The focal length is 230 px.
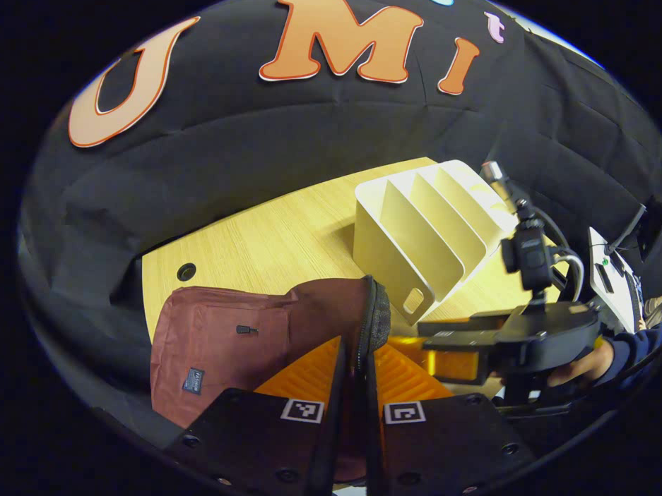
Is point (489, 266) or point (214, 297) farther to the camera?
point (489, 266)

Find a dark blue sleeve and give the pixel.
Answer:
(625,354)

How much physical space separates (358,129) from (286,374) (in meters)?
0.647

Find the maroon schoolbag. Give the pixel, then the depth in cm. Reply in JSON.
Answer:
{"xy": [220, 339], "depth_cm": 29.4}

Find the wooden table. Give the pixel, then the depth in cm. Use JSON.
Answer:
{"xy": [270, 240], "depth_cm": 55.5}

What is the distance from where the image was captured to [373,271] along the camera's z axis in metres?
0.450

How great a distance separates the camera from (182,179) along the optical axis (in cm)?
40.7

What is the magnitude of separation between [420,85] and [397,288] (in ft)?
1.953

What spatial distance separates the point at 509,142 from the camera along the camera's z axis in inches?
24.11

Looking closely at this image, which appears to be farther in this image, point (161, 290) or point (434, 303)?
point (161, 290)

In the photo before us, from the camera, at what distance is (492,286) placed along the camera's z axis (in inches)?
17.79

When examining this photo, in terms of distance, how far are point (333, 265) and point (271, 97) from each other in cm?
44.1

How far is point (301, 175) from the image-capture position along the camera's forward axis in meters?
0.619

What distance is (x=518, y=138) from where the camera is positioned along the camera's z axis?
580 millimetres

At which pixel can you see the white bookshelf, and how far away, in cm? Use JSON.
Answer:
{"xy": [425, 233], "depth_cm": 37.8}

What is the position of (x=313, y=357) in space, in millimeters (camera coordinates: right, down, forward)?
(-11, 67, 108)

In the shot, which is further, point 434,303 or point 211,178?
point 211,178

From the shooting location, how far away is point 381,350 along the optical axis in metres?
0.115

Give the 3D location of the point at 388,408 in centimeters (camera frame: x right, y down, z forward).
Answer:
(1.8, 6.3, 5.7)

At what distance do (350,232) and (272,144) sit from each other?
1.039 ft

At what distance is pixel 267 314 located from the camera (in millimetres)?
332
